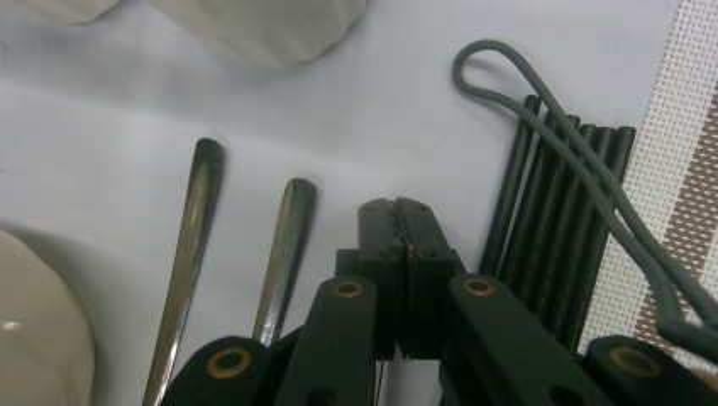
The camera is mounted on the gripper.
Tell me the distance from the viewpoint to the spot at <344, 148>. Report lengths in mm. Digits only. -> 111
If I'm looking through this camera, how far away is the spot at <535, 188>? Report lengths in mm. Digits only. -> 102
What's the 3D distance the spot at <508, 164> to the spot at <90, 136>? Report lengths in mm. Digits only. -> 133
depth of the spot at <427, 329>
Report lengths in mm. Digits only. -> 78
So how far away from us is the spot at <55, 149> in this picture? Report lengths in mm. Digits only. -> 123
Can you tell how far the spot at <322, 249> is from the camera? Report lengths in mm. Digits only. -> 112
